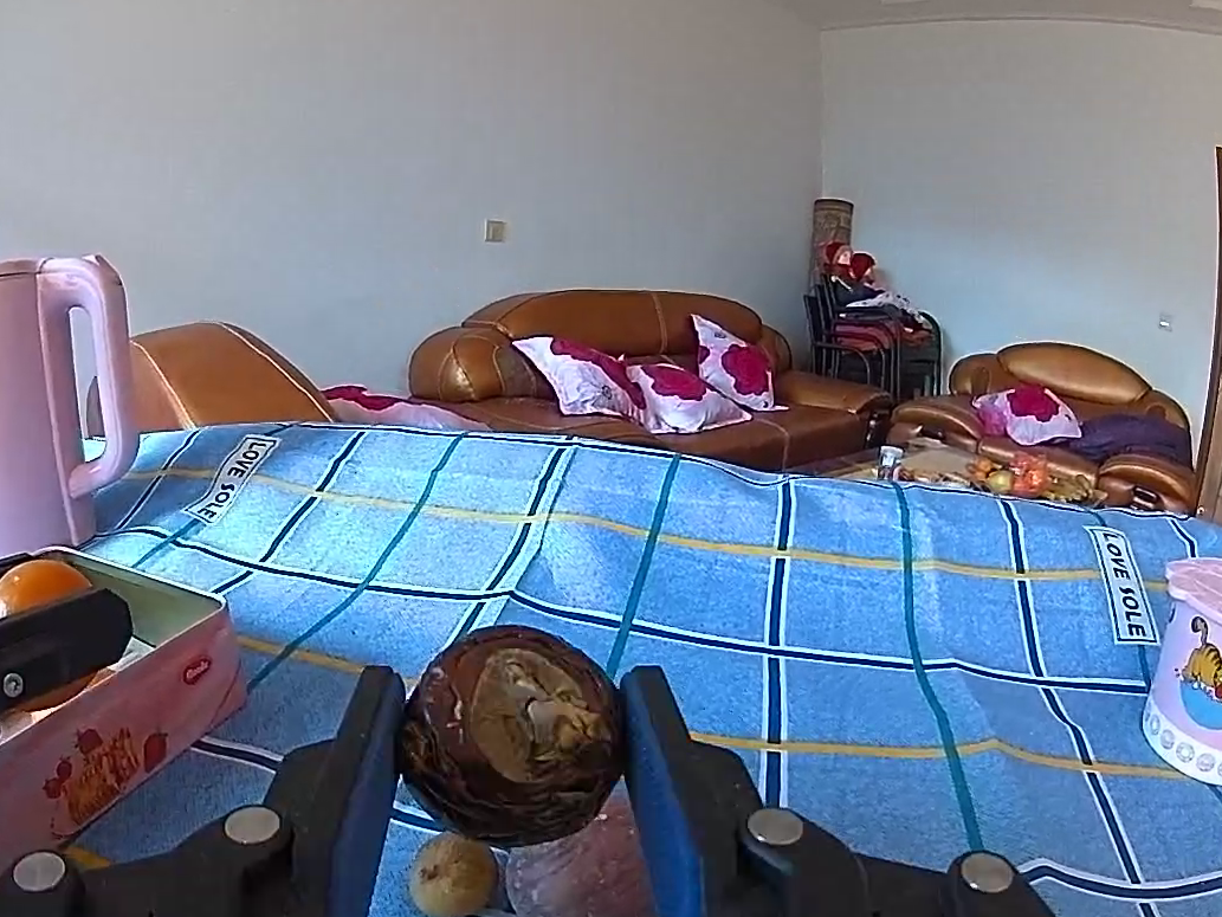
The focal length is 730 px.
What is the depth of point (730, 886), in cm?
6.7
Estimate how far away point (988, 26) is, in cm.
286.7
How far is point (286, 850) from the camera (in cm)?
7.2
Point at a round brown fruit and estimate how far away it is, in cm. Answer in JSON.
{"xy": [512, 743], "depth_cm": 10.6}
